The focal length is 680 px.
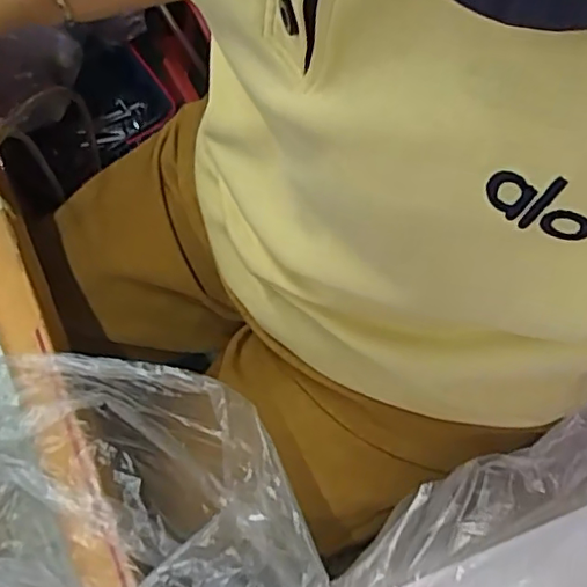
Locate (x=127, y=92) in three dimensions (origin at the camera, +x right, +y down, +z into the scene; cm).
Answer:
(-29.8, -36.4, 120.7)

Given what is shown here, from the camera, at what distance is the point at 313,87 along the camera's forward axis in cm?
23.6

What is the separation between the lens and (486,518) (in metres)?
0.380

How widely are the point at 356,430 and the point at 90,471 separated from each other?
0.182 metres

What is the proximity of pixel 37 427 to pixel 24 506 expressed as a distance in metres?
0.050

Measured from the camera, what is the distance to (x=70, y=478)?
36.0 centimetres

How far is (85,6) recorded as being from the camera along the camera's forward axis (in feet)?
1.332

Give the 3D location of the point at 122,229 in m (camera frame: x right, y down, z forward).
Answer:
(-0.133, -0.050, 0.521)

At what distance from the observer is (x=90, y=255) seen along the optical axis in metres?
0.519

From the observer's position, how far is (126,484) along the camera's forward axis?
364 mm

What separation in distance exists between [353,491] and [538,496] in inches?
5.25

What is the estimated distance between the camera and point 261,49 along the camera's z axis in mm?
254

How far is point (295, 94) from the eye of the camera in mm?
250

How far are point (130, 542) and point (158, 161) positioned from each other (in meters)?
0.293

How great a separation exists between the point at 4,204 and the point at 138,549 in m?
0.226

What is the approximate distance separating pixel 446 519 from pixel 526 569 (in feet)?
0.173

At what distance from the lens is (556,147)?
16.8 cm

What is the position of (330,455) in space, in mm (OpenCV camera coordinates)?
(25, 111, 475)
